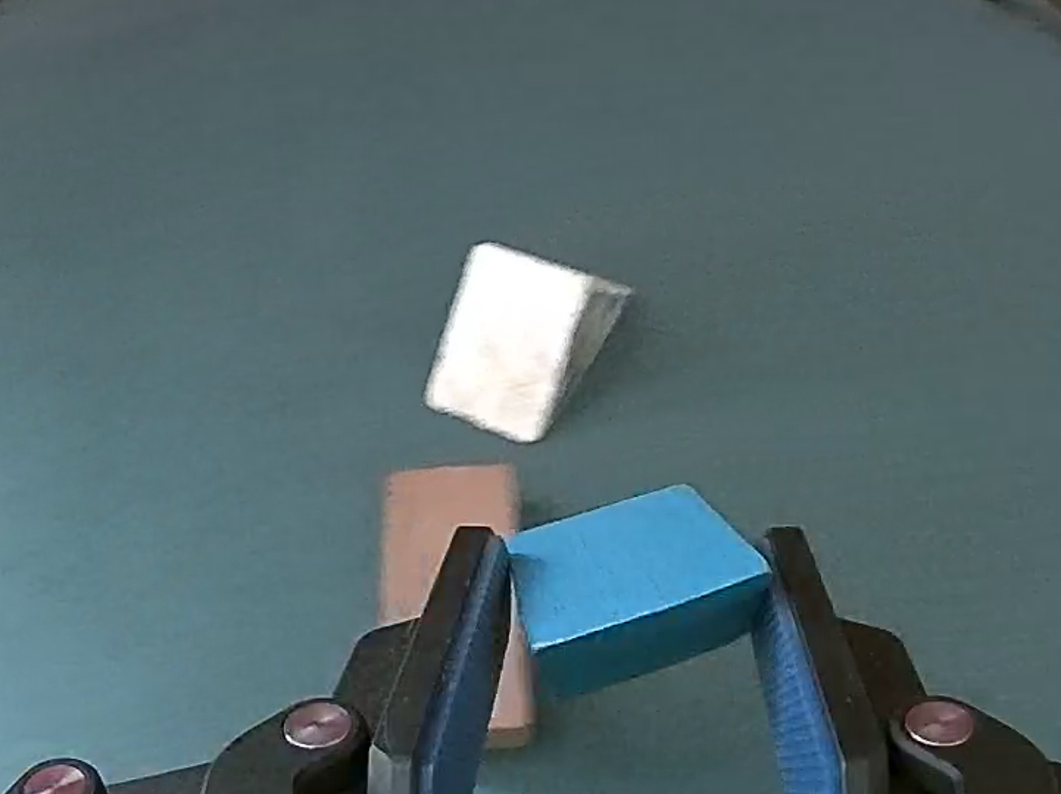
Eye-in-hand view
Prompt: Estimate how far from the lens the brown block at column 440, row 500 is.
Response: The distance between the camera and the brown block at column 440, row 500 comes out to 179 millimetres.

Prompt: Work out how far the blue block at column 636, row 585 is from the camera's viewpoint.
Response: From the lens, the blue block at column 636, row 585 is about 107 millimetres away.

Prompt: Jaw opening for the blue block at column 636, row 585?
Response: The real width of the blue block at column 636, row 585 is roughly 30 millimetres.

